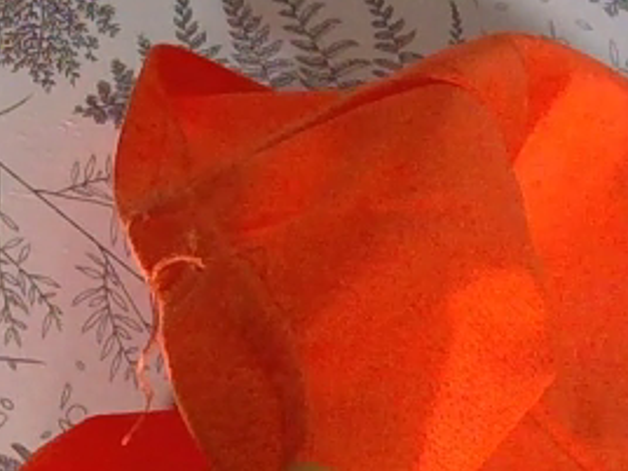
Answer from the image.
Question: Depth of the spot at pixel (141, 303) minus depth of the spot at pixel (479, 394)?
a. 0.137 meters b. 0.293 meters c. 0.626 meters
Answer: a

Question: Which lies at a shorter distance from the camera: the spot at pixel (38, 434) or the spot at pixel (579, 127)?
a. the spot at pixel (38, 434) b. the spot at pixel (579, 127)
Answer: a

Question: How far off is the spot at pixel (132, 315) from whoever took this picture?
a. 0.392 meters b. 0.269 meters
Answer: b

